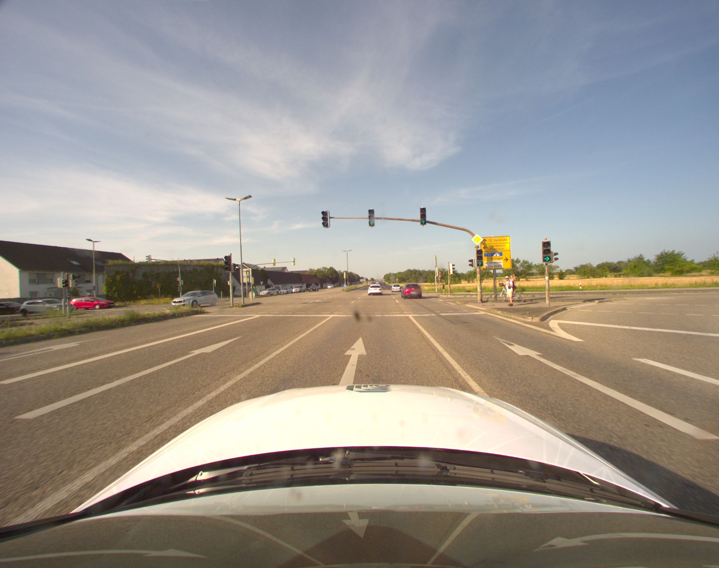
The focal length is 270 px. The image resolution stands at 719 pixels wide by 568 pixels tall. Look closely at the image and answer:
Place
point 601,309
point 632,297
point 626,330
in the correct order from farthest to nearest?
point 632,297 → point 601,309 → point 626,330

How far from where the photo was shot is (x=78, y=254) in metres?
49.0

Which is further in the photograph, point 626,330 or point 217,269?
point 217,269

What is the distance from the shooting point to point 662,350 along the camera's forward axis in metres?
5.93

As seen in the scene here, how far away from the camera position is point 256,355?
592 centimetres

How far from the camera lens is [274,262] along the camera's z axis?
43586mm

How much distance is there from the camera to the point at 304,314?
47.0 feet

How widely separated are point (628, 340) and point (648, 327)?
3.27m

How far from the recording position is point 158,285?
4454 cm

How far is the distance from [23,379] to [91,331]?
20.1 ft

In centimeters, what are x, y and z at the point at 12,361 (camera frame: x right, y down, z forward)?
(-729, 162, 557)

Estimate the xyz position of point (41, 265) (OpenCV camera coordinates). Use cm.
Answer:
(-4898, -260, 4084)

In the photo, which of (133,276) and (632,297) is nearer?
(632,297)

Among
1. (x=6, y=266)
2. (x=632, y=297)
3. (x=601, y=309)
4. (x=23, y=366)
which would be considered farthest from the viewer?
(x=6, y=266)

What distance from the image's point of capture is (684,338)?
7106mm

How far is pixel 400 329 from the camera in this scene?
9.19 m

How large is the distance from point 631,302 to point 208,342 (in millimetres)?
23272

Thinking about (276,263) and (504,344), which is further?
(276,263)

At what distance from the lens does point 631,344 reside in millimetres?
6623

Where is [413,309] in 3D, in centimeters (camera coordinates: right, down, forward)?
(294, 163, 1612)

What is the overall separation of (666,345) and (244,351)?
9.98 metres

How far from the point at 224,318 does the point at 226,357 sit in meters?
7.93

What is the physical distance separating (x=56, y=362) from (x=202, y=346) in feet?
8.26
